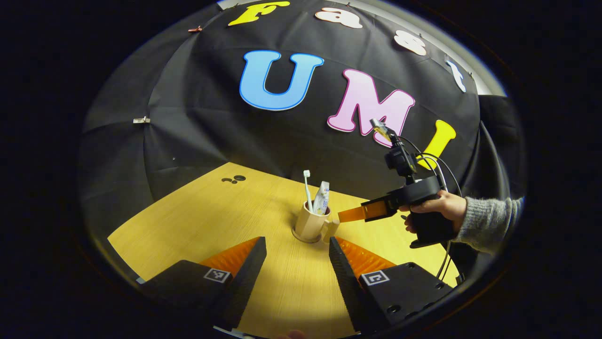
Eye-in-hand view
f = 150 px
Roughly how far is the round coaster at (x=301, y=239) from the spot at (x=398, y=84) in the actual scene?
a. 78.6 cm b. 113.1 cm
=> a.
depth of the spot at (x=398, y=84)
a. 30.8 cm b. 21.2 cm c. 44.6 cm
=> c.
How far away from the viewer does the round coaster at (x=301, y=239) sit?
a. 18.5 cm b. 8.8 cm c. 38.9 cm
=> c.
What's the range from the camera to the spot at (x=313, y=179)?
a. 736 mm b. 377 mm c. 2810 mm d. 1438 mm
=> a.
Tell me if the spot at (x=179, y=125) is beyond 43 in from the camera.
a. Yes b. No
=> b.
